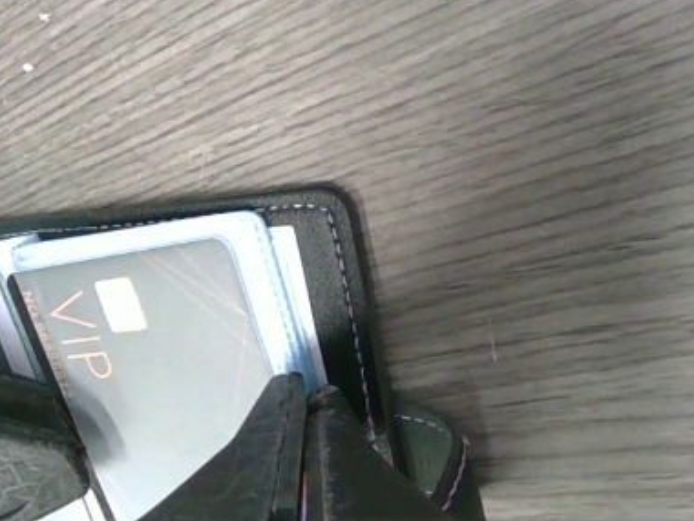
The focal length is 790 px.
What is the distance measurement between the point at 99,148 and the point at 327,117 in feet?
0.170

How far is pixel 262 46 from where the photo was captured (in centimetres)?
13.1

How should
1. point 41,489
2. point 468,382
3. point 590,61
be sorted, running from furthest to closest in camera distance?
point 41,489, point 468,382, point 590,61

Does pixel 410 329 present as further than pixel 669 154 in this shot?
Yes

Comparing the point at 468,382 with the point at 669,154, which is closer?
the point at 669,154

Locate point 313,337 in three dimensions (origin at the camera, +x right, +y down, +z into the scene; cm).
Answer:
(-0.6, 1.4, 14.3)

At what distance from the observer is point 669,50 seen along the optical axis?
0.105 m

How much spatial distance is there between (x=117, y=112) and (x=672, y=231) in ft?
0.326

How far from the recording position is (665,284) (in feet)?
0.381

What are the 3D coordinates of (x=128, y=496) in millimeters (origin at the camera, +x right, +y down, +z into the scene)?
(-51, 55, 179)

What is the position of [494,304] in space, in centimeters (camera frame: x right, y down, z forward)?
(2.4, 0.7, 12.9)

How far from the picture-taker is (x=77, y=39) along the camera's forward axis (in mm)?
147

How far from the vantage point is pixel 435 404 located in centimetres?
14.2

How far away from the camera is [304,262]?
13.8cm

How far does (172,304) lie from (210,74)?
0.149 feet

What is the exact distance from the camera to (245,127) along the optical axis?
13.8 centimetres

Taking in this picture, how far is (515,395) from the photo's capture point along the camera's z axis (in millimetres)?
134

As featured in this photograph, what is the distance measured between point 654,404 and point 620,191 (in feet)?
0.115

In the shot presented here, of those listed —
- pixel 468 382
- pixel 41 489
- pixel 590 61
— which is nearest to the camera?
pixel 590 61

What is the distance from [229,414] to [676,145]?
0.316ft

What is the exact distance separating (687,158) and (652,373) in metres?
0.034

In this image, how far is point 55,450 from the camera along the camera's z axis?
0.159 meters
